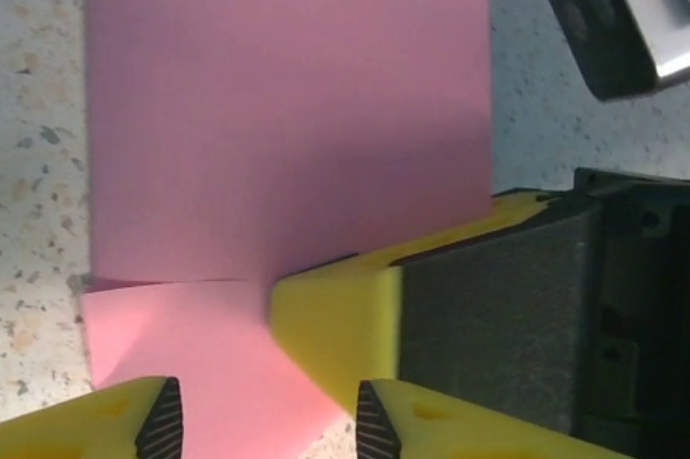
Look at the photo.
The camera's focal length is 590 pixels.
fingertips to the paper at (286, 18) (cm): 9.9
